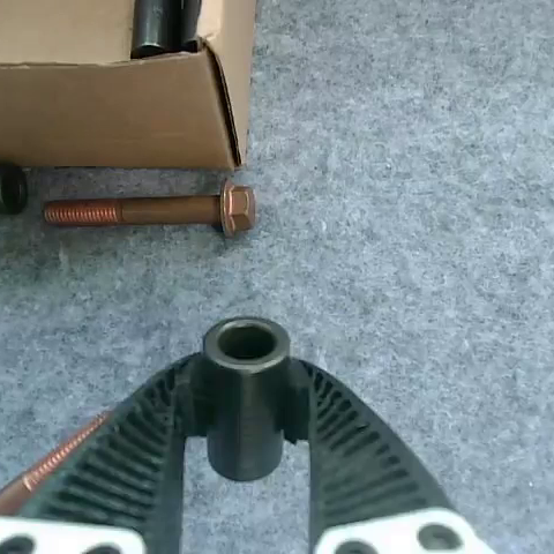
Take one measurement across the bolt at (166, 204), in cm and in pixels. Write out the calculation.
Physical span ≈ 6.2 cm
Edge pixels: (80, 199), (254, 210)
Span in the image = √((254 − 80)² + (210 − 199)²) = 174 px
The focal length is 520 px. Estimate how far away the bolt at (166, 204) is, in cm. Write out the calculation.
Distance = focal length × physical span / span in the image = 520 × 6.2 / 174 = 18.5 cm
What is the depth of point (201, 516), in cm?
16.2
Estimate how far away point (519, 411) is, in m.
0.17
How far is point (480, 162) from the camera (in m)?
0.20
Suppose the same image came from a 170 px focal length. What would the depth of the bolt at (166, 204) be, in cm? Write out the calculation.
Distance = focal length × physical span / span in the image = 170 × 6.2 / 174 = 6.1 cm
